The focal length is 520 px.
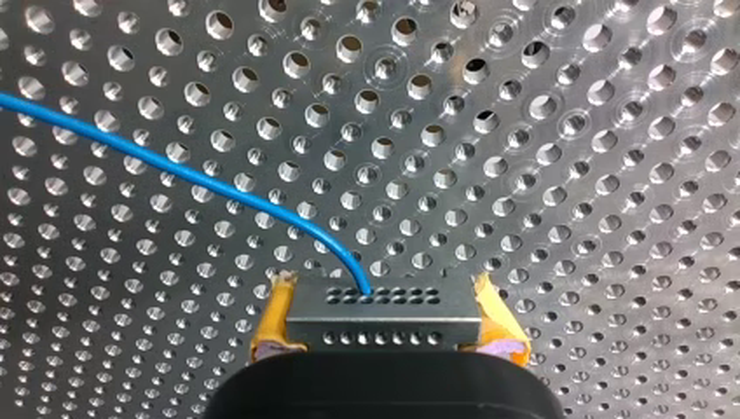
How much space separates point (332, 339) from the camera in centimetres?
11.4

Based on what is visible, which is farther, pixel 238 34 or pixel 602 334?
pixel 602 334

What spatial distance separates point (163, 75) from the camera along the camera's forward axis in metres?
0.195

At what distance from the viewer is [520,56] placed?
7.10 inches

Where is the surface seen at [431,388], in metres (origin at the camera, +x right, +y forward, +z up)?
(0.009, 0.078, -0.024)

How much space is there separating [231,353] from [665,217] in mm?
226

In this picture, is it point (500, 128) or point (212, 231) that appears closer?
point (500, 128)

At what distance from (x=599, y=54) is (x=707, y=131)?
0.053 meters

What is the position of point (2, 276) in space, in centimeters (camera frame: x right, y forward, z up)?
(-18.4, 26.2, -2.6)

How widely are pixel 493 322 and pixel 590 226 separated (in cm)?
12.6

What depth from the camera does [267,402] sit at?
0.077m

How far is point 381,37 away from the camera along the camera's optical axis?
0.179 meters

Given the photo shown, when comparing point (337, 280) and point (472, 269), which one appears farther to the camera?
point (472, 269)

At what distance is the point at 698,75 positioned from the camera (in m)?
0.180

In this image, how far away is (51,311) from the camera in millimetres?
275

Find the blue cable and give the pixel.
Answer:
(175, 171)

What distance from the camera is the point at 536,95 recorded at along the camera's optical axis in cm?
18.8

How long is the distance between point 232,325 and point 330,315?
0.176m
